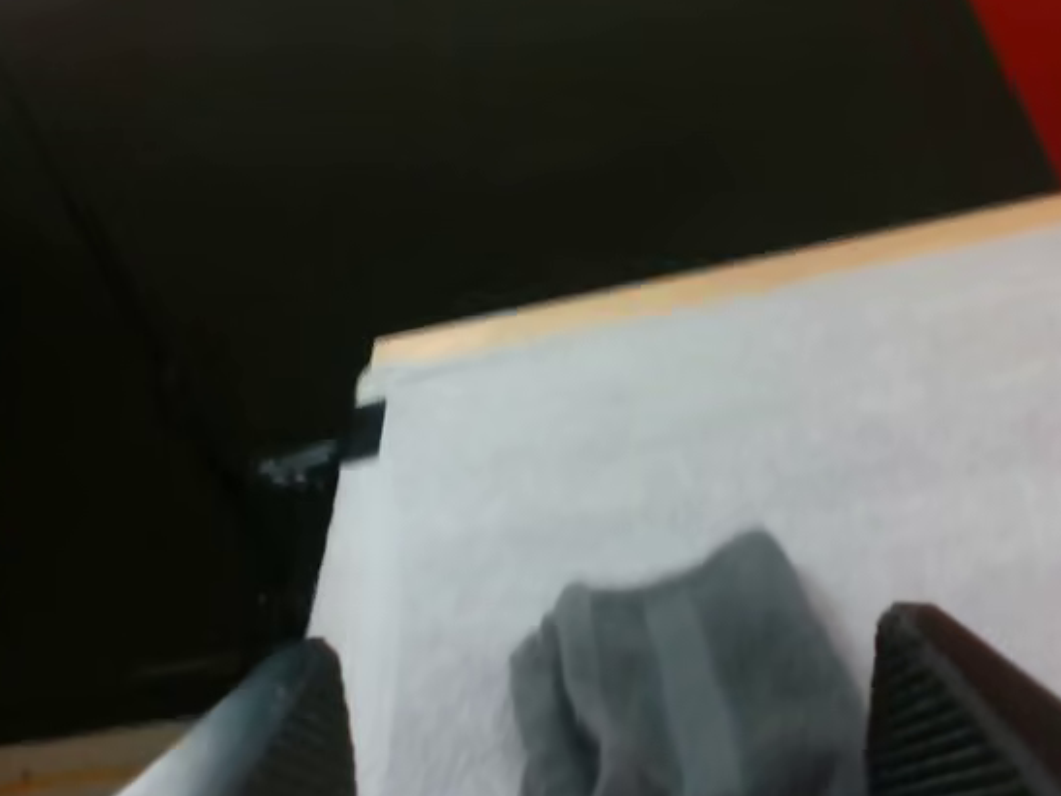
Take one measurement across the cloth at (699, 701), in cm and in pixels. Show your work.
Actual size ≈ 13.7 cm
Edge pixels: (522, 739), (844, 670)
Size in the image = sqrt((844 - 522)^2 + (739 - 670)^2) = 329 px
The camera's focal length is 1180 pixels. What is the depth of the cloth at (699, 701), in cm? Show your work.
Distance from the camera = focal length * actual size / size in the image = 1180 * 13.7 / 329 = 49.1 cm
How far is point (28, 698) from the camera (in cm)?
147.2
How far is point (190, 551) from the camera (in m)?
1.347
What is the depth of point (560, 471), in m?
0.682
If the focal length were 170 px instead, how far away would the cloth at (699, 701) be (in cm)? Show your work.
Distance from the camera = focal length * actual size / size in the image = 170 * 13.7 / 329 = 7.1 cm
